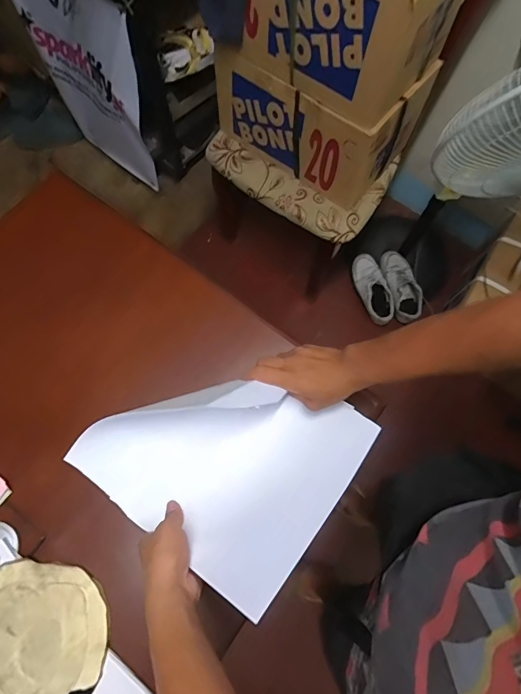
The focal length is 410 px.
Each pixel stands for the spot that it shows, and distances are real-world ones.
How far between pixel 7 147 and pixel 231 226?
3.109 ft

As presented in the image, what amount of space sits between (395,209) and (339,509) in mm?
1195

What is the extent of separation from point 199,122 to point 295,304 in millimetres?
743

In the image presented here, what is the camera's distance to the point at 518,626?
24.0cm

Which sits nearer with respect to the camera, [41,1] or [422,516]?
[422,516]

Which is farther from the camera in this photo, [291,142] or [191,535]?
[291,142]

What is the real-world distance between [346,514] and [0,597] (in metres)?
0.922

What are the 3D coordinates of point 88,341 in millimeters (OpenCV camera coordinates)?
(-262, -9, 625)

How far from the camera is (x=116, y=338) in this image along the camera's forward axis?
63.1 centimetres

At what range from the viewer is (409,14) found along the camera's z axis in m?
0.623

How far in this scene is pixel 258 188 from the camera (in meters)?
1.059

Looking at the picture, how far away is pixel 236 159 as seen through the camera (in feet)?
3.514

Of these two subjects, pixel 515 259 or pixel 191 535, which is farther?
pixel 515 259

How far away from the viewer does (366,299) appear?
1.387m

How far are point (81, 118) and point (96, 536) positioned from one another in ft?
4.857

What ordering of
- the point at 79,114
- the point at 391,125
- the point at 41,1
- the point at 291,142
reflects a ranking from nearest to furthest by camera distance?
the point at 391,125 → the point at 291,142 → the point at 41,1 → the point at 79,114

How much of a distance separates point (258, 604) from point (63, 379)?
1.339 feet

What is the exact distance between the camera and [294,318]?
1.572 meters

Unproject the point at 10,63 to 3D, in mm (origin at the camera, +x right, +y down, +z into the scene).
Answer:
(-943, -1072, 1525)

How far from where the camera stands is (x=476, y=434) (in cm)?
133.4

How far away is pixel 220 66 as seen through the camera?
3.057 ft

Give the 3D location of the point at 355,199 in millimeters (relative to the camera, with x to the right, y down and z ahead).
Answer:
(241, -376, 1017)

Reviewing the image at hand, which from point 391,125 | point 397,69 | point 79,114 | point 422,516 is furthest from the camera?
point 79,114
